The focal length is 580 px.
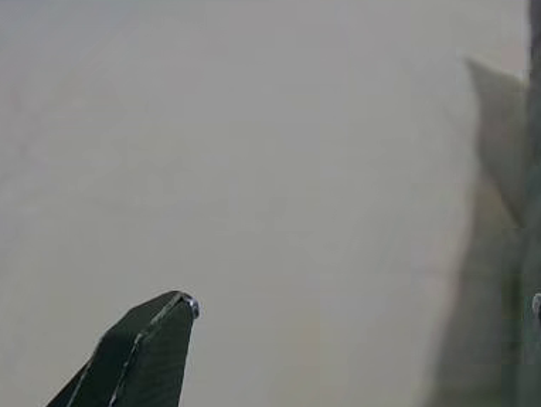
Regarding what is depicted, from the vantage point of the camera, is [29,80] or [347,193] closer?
[347,193]

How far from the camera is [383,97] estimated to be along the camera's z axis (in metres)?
0.435

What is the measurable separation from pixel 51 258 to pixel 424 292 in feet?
0.560

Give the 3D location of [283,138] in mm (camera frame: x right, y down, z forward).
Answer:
(9, -41, 369)

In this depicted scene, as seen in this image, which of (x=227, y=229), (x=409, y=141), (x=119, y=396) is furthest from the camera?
(x=409, y=141)

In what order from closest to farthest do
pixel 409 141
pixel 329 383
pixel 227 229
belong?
1. pixel 329 383
2. pixel 227 229
3. pixel 409 141

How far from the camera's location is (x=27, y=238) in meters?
0.279

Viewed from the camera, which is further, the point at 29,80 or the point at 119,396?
the point at 29,80

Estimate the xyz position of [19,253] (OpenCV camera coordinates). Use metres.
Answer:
(-0.113, 0.023, 0.270)

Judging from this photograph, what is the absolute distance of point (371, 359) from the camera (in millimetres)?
229

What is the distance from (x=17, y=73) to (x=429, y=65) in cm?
32.0

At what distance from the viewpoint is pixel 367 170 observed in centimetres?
34.5

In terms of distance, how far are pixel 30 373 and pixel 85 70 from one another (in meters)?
0.265

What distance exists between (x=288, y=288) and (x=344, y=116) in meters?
0.179

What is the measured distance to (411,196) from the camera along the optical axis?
32.8cm

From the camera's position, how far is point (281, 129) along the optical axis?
0.377 metres

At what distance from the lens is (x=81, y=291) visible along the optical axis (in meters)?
0.253

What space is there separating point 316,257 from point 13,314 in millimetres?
133

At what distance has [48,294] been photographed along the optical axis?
250 mm

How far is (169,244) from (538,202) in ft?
0.557

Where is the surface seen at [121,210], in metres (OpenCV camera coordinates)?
(-0.075, 0.004, 0.299)

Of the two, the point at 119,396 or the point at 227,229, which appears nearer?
the point at 119,396

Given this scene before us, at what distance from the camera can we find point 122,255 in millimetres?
271
